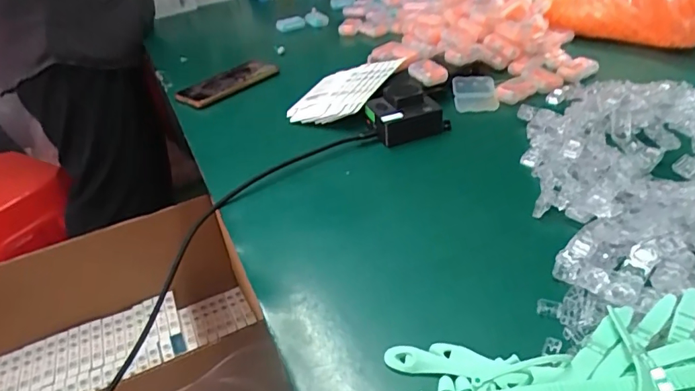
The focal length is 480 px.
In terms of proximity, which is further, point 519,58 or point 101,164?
point 101,164

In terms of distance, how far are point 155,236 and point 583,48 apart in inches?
30.76

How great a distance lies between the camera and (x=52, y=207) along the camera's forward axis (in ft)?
3.611

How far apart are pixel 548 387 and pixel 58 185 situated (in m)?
1.168

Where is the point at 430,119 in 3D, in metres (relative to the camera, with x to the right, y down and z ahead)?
(0.098, -0.089, 0.564)

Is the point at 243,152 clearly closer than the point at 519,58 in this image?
No

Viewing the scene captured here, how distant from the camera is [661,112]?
533 mm

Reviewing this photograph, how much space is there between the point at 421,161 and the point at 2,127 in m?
1.951

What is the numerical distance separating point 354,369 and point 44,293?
0.797 m

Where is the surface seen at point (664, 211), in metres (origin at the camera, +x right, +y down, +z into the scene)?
(0.266, 0.013, 0.402)

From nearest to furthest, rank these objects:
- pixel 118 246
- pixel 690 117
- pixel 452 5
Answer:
1. pixel 690 117
2. pixel 452 5
3. pixel 118 246

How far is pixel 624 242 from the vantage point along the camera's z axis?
1.247 ft

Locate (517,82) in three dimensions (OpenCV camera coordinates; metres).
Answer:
(0.221, -0.147, 0.623)

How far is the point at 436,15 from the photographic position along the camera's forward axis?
72.5 cm

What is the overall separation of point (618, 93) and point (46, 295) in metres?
0.990

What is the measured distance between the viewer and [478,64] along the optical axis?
66.4 centimetres

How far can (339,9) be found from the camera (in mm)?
929

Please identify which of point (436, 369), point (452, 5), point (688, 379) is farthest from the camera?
point (452, 5)

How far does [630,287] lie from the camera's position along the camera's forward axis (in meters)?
0.352

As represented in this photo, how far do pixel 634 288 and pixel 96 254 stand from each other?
0.842 m

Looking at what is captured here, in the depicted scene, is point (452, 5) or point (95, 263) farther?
point (95, 263)

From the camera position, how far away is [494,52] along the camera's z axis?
67.3cm

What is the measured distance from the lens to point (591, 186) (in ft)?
1.439
